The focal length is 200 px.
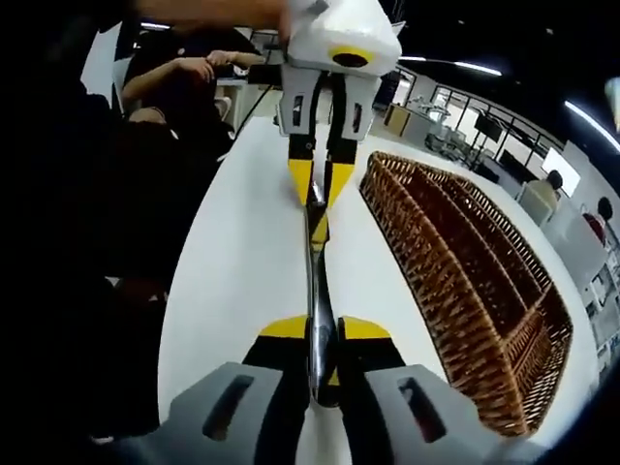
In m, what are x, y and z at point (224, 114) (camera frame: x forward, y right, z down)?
(0.901, -0.528, -0.605)

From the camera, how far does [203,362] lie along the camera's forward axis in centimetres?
8.4

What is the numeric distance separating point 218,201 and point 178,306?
0.12 m

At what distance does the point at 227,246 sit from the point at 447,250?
169 mm

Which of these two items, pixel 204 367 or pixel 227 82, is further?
pixel 227 82

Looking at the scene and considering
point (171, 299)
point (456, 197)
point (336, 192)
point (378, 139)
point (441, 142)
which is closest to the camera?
point (171, 299)

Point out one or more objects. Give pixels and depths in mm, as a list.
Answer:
- basket (455, 272): 116 mm

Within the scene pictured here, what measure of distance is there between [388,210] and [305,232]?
87 mm

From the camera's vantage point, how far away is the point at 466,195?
26.2cm

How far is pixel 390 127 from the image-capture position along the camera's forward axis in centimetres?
436.5

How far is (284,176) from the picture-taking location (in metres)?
0.25

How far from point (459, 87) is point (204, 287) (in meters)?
6.45

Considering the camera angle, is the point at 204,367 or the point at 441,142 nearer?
the point at 204,367

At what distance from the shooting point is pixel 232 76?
4.685 ft

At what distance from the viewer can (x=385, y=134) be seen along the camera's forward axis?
3943 mm

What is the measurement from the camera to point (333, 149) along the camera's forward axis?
177 millimetres

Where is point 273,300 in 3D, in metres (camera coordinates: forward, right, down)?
(0.129, -0.032, 0.051)

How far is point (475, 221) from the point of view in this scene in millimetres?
245
